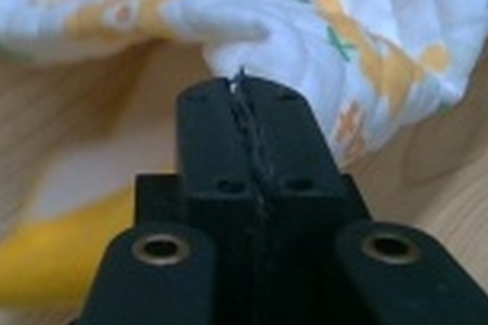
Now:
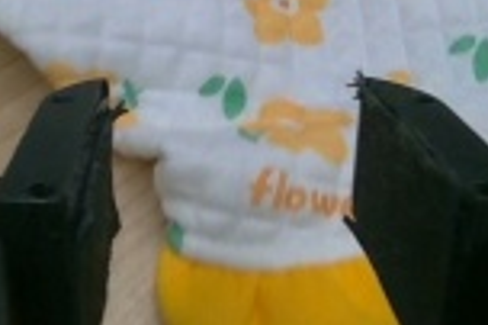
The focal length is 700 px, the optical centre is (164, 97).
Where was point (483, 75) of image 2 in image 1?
hidden
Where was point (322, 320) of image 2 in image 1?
hidden
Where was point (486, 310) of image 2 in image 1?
on the gripper
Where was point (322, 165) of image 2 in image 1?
hidden
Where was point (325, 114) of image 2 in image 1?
hidden
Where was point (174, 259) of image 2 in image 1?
hidden
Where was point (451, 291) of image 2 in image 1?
on the gripper
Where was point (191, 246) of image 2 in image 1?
hidden
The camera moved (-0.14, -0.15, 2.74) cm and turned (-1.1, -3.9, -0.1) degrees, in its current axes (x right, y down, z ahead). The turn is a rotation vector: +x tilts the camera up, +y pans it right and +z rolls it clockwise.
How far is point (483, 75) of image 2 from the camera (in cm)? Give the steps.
Match in image 1: hidden, so can't triangulate
Depth by eye ≈ 19.2 cm
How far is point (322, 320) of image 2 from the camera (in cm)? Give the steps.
Match in image 1: hidden, so can't triangulate
Depth by eye ≈ 14.9 cm
